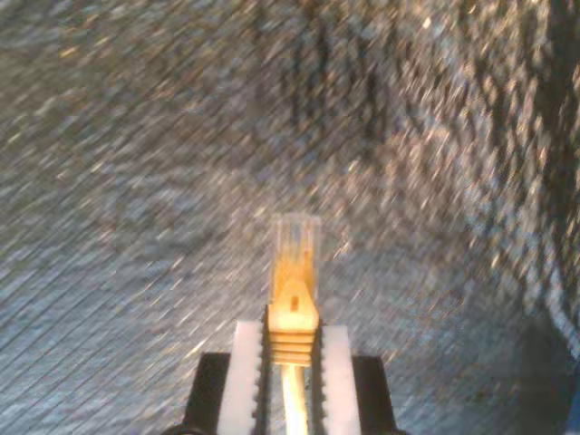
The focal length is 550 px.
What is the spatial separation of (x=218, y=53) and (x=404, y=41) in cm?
8.7

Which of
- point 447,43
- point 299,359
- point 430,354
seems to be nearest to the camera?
point 299,359

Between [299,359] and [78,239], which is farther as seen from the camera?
[78,239]

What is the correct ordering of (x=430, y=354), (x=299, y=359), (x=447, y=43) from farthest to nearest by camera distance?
(x=430, y=354)
(x=447, y=43)
(x=299, y=359)

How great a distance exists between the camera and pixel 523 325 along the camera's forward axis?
1.038 feet

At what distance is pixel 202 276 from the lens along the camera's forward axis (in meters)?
0.29

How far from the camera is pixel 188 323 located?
0.982ft

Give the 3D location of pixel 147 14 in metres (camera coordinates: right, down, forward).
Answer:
(-0.067, -0.089, 0.248)

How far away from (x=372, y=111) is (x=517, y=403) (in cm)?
19.8

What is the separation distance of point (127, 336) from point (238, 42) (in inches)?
6.49

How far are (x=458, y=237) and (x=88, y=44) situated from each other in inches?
8.10

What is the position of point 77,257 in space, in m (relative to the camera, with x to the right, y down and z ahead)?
(-0.112, 0.022, 0.283)

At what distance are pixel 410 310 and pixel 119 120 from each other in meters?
0.18

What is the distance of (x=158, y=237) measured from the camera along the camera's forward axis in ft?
0.93

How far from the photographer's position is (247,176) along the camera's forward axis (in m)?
0.28

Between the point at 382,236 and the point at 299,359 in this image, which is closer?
the point at 299,359

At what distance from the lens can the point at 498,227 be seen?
29.5 cm

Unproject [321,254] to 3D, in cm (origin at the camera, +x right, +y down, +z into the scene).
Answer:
(1.3, 2.1, 29.3)

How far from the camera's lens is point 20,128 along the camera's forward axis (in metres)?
0.26

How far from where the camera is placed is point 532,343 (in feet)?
1.05

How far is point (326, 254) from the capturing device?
29.3 cm

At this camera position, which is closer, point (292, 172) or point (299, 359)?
point (299, 359)
